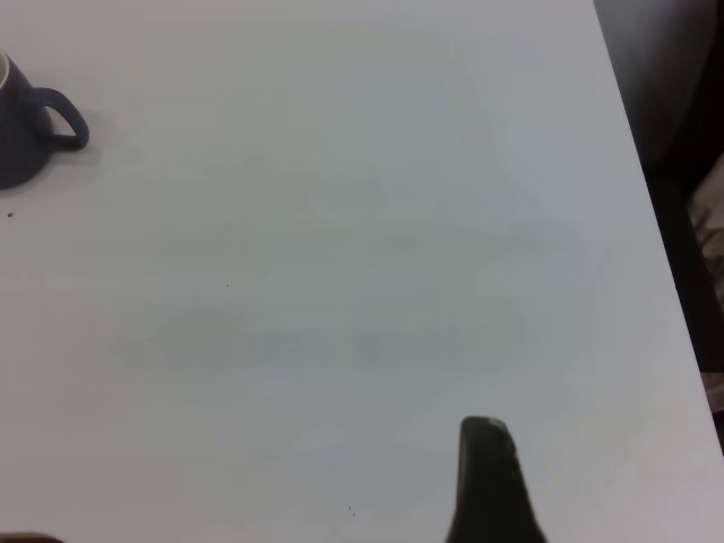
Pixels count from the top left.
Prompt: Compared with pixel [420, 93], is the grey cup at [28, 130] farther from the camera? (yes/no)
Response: No.

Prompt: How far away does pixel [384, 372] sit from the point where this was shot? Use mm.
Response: 489mm.

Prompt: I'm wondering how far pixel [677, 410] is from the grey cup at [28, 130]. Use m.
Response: 0.514m.

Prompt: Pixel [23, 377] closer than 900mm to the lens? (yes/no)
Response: Yes.

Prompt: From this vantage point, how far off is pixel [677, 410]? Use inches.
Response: 19.0in.

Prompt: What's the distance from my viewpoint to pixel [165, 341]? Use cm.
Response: 49.6cm.

